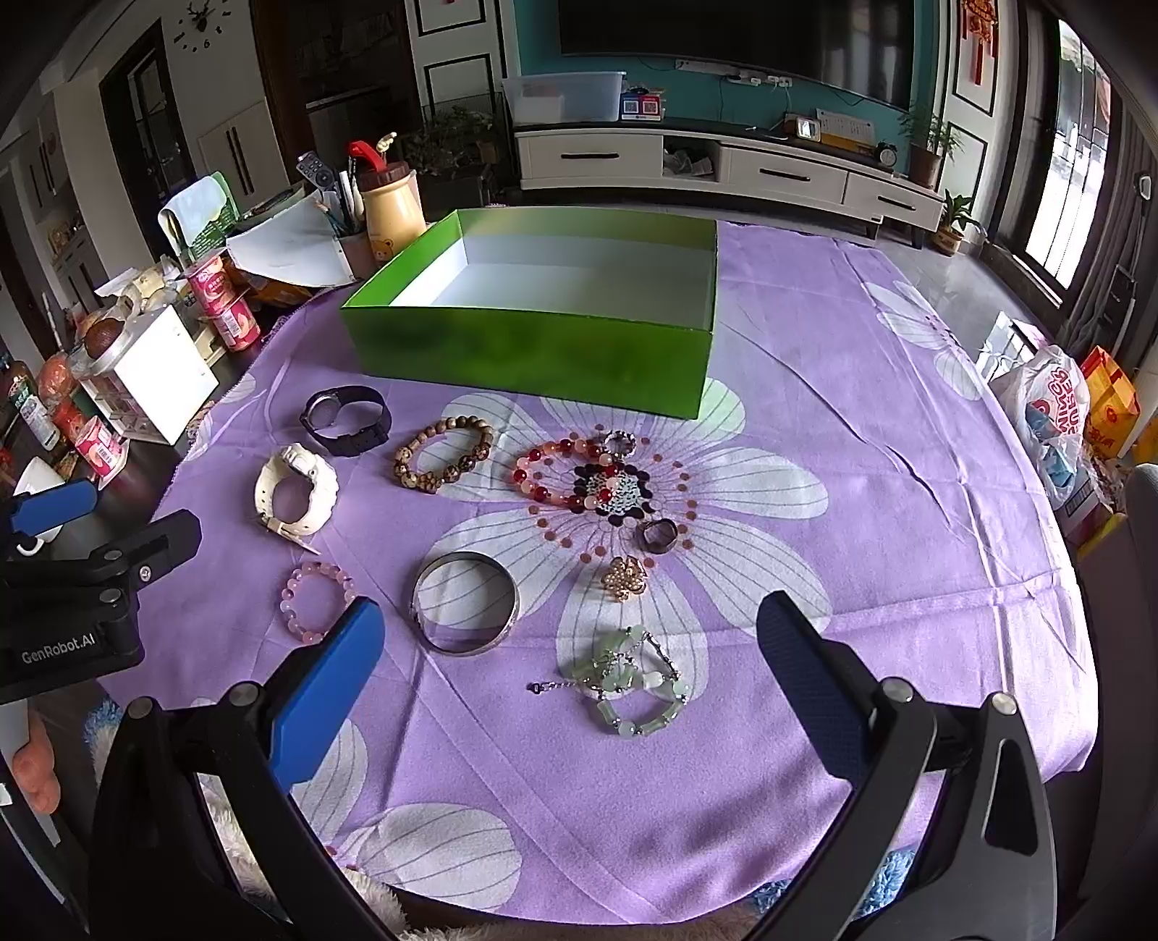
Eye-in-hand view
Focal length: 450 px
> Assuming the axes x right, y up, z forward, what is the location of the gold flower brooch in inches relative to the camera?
1.0, -2.1, 8.6
